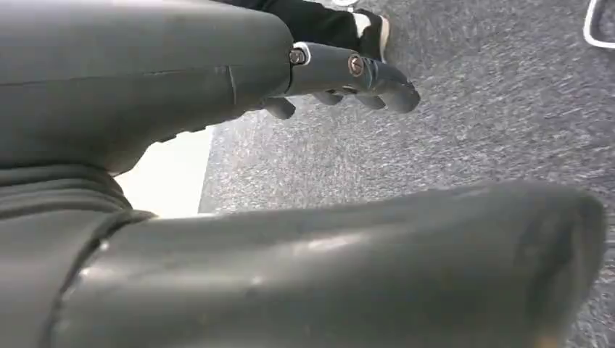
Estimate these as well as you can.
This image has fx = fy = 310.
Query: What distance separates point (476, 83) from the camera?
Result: About 47.3cm
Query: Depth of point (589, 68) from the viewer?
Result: About 37.9cm
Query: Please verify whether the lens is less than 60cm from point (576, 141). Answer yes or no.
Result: Yes
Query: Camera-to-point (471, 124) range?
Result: About 45.6cm
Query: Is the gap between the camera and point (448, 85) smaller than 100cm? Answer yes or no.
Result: Yes
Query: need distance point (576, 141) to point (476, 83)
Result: About 16.1cm
